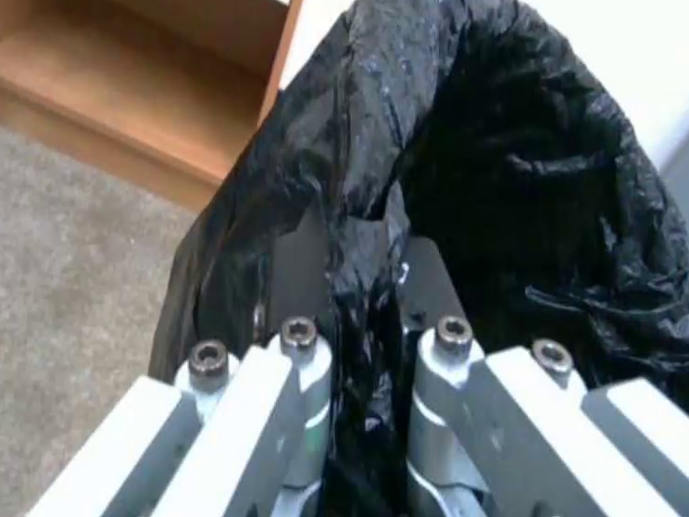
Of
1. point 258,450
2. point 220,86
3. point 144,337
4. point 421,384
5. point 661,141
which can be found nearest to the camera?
point 258,450

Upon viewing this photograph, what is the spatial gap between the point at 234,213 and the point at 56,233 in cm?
52.2

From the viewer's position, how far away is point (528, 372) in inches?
3.14

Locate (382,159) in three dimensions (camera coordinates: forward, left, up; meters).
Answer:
(0.116, -0.010, 0.019)

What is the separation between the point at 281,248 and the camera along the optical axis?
10.6 cm

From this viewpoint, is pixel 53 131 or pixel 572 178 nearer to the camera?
pixel 572 178

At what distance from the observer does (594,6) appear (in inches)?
33.57

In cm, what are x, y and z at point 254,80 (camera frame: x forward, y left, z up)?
(83.2, 17.0, 25.2)

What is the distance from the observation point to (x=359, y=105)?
0.117 metres

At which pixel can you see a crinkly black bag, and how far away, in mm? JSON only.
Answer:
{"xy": [508, 148], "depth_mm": 229}

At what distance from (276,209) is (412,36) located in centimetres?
6.2

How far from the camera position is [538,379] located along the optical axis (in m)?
0.078

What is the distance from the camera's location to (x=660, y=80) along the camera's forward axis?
92.6 cm

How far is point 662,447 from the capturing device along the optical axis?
2.83 inches

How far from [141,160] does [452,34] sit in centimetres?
56.4

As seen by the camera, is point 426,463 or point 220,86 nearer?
point 426,463

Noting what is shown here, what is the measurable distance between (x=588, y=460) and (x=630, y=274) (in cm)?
22.0

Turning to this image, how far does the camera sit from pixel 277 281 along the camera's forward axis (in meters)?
0.099
